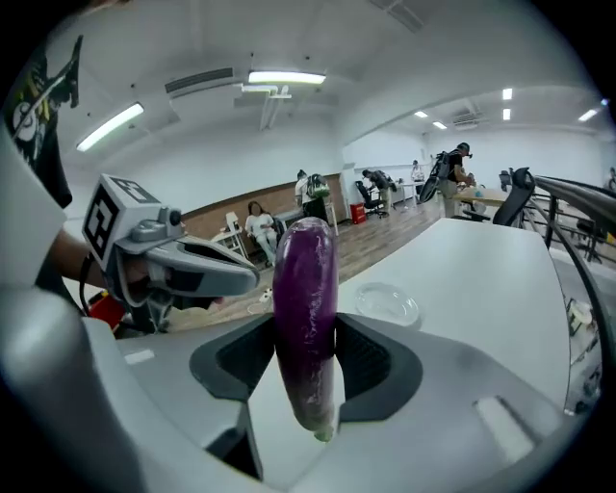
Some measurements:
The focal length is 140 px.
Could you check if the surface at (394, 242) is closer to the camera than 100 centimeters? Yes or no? No.
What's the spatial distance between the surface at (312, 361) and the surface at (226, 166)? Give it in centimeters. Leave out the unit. 348.2
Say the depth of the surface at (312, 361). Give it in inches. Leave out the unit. 3.6
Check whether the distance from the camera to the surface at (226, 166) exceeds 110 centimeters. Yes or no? Yes.
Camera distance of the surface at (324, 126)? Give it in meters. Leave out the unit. 3.174
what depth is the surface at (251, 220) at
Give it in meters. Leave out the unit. 2.621
